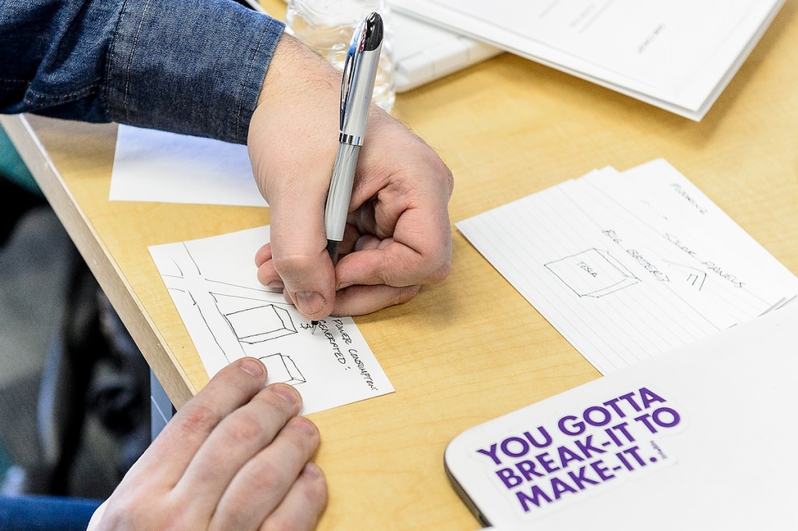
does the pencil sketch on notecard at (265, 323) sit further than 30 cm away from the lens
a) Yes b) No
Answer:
a)
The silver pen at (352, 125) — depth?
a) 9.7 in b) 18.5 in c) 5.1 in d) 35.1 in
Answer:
b)
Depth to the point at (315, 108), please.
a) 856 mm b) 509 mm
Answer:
b)
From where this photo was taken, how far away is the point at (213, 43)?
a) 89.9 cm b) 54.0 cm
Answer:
b)
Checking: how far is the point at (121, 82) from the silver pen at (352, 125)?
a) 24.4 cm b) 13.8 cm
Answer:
b)
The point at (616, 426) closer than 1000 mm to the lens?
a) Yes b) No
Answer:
a)
